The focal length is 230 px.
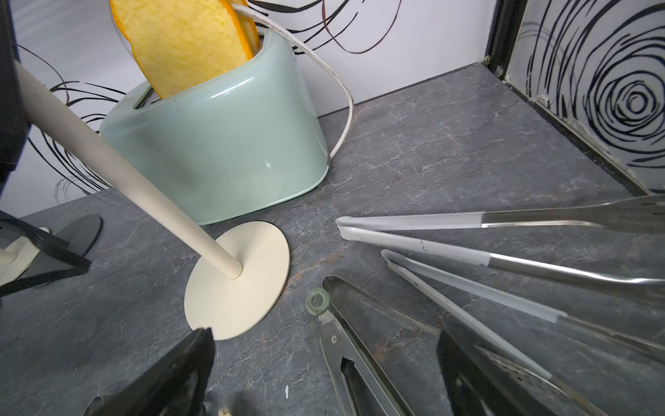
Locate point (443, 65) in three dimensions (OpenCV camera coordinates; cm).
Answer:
(21.4, -24.0, 42.0)

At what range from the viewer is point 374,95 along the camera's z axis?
45.0 centimetres

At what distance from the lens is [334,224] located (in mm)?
290

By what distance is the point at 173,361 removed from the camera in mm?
73

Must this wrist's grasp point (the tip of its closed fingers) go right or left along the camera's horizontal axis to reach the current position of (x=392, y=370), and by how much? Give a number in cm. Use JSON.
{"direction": "right", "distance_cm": 5.4}

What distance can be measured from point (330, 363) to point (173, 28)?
30.4 centimetres

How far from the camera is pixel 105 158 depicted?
155 mm

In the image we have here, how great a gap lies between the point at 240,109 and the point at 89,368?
0.34 meters

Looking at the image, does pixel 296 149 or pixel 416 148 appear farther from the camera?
pixel 416 148

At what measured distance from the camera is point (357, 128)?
1.262 ft

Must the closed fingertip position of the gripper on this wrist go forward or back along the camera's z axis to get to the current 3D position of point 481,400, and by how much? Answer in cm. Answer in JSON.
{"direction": "back", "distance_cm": 2.4}

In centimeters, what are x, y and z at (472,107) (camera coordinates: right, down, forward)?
(21.3, -13.4, 33.5)

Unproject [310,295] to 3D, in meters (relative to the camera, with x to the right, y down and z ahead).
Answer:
(-0.015, 0.080, 0.225)

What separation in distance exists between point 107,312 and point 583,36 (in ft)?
2.27

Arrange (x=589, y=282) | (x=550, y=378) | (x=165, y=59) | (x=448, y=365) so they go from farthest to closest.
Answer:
(x=165, y=59)
(x=589, y=282)
(x=550, y=378)
(x=448, y=365)

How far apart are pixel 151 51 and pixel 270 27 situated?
116mm

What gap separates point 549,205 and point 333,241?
22.1 cm

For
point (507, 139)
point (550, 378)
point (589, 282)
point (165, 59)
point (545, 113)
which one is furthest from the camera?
point (545, 113)

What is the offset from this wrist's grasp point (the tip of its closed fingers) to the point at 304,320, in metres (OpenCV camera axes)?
(-0.022, 0.056, 0.139)

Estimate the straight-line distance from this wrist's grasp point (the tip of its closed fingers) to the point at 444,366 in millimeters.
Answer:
47

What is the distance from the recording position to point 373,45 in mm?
394

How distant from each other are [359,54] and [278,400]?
459 millimetres

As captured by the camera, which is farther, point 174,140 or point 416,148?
point 416,148

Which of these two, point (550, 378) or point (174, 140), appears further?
point (174, 140)

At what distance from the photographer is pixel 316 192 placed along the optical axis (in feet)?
1.08

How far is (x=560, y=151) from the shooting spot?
25.7 centimetres

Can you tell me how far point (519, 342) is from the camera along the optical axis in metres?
0.18
